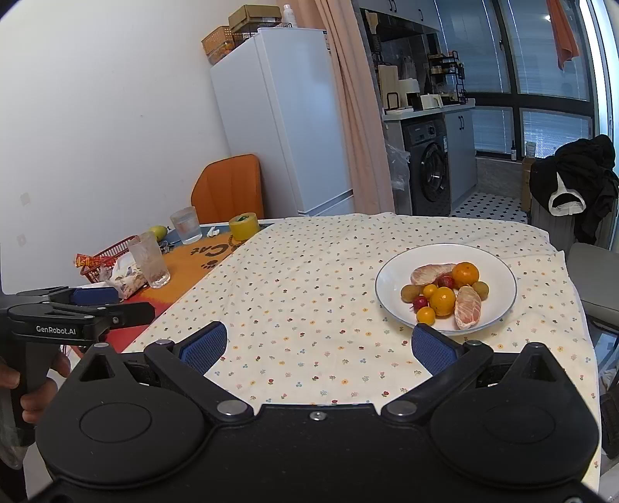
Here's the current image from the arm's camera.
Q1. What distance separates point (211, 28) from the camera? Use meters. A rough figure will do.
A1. 1.17

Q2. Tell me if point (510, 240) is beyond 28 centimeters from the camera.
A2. yes

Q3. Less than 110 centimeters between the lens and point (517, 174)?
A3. no

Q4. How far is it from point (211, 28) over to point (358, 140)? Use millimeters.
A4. 1093

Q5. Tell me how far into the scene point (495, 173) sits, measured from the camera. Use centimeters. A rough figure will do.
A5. 233

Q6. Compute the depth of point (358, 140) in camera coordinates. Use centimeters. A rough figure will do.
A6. 132

